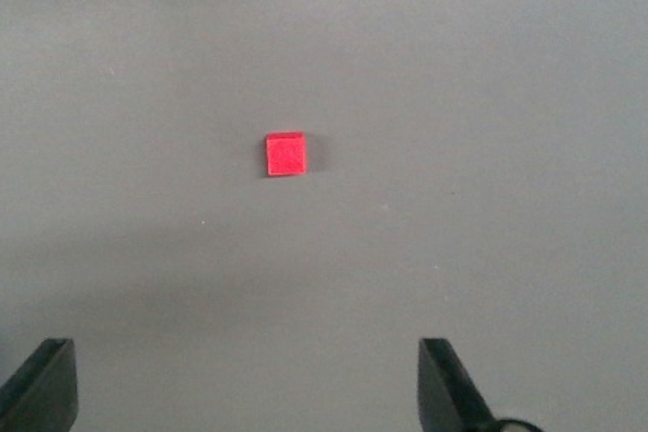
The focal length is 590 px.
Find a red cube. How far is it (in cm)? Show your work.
Pixel: (285, 145)
Edges: (285, 133), (287, 175)
Apparent size = √((287 - 285)² + (175 - 133)²) = 42 px
Physical size ≈ 4.2 cm
Distance = focal length × physical size / apparent size = 590 × 4.2 / 42 = 59.0 cm
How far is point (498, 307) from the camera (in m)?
0.625
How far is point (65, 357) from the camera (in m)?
0.145
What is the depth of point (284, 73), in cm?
58.1
